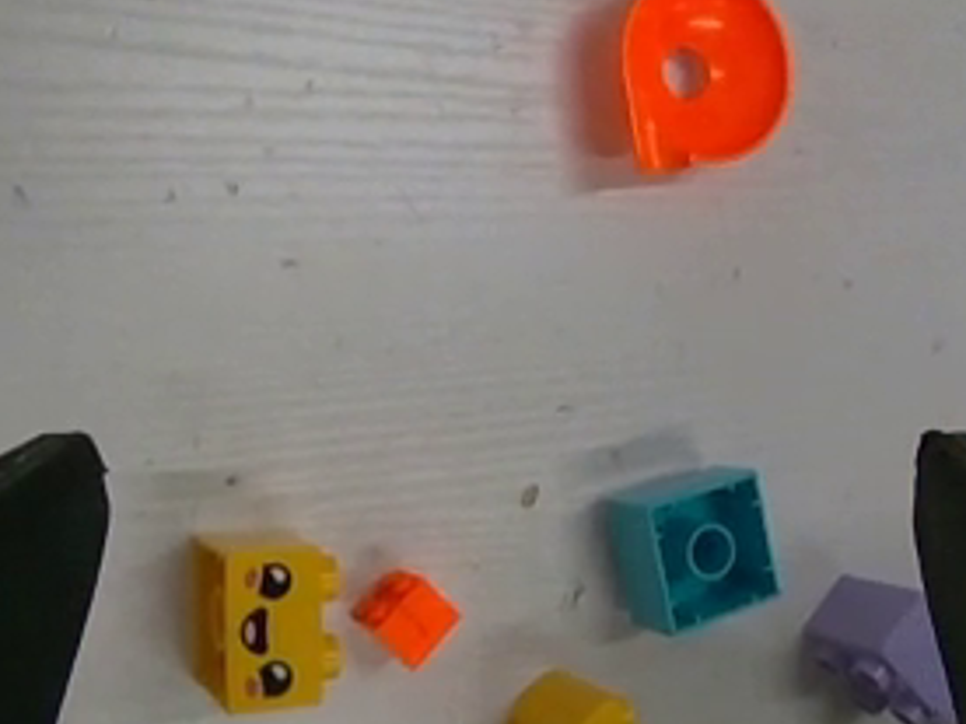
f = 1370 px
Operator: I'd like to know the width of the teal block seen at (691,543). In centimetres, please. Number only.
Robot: 3.8
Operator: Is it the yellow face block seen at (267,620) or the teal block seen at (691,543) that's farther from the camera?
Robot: teal block
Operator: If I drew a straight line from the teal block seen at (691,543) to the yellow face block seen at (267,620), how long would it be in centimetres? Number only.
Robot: 10.8
